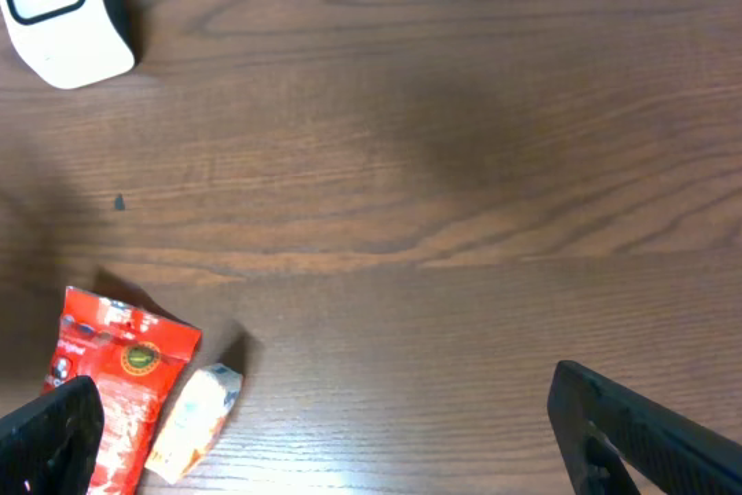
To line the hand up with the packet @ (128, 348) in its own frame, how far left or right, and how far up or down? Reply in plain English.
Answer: The alignment correction needed for the packet @ (128, 348) in the gripper frame is 147 millimeters left and 145 millimeters down.
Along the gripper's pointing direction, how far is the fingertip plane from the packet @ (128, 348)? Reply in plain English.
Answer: Moving straight along its axis, the tool tip reaches the level of the packet @ (128, 348) after 209 millimeters.
